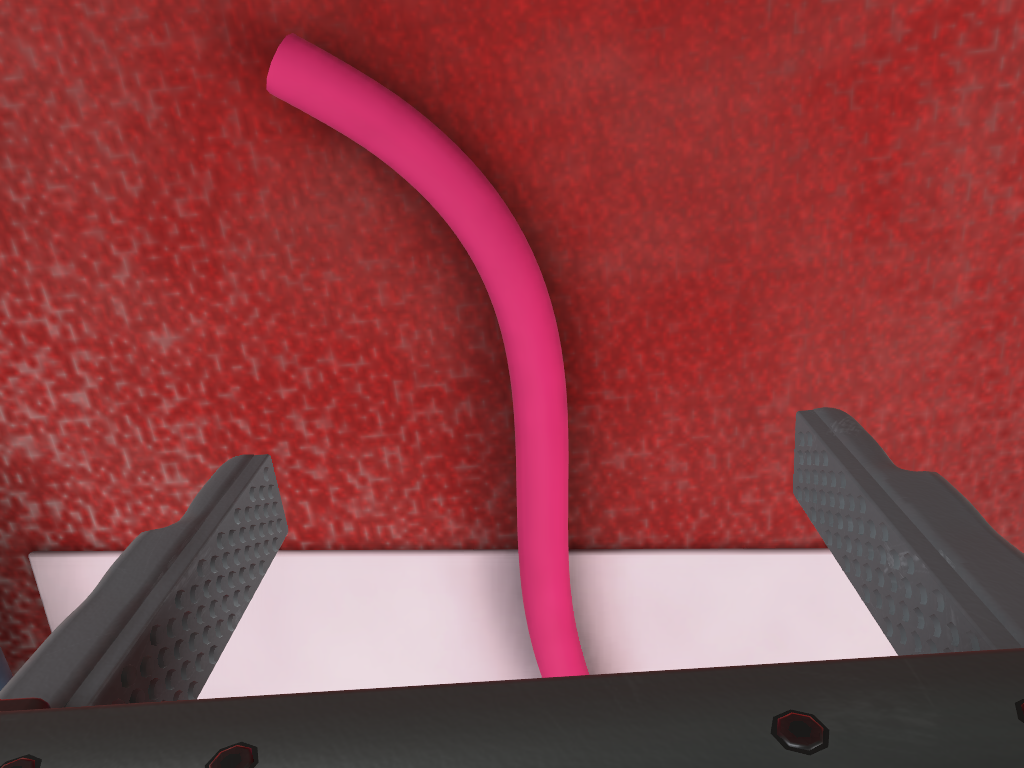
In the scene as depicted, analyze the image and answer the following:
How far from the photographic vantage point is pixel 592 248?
0.215m

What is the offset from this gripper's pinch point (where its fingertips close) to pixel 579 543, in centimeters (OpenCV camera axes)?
(1.8, 3.4, 8.9)

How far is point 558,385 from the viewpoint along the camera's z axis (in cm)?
21.6

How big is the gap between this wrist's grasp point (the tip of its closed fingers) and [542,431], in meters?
0.055

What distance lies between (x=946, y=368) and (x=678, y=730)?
200 mm

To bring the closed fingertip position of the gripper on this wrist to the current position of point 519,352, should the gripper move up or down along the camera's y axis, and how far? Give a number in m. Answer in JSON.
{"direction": "up", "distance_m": 0.028}

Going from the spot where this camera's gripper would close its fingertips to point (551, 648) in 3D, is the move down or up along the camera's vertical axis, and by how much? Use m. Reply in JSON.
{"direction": "down", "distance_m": 0.067}

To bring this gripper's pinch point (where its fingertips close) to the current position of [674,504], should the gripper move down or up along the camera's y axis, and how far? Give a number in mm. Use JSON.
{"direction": "down", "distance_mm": 20}

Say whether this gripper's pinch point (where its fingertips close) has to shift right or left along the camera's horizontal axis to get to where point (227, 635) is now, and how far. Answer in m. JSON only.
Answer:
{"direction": "left", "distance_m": 0.055}

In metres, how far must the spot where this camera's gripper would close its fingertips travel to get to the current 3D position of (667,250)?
0.087

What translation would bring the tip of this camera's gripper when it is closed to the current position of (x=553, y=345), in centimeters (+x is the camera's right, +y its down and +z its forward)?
(0.7, -3.0, 4.9)

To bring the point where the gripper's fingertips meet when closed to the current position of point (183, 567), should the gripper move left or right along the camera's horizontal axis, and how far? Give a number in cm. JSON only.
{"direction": "left", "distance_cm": 5.8}

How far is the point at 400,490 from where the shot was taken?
0.246 meters

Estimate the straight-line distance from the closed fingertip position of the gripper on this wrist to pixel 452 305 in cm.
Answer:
7.6

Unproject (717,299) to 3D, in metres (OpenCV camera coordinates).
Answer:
(0.060, -0.025, 0.220)

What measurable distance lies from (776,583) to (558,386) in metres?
0.106

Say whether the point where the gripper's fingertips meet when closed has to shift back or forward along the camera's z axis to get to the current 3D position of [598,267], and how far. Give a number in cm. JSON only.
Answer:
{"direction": "forward", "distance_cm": 5.4}

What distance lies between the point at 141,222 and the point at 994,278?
24.5 centimetres

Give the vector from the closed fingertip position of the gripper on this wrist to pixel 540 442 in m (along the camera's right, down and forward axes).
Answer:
(0.004, -0.002, 0.056)

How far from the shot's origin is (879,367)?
0.742 feet
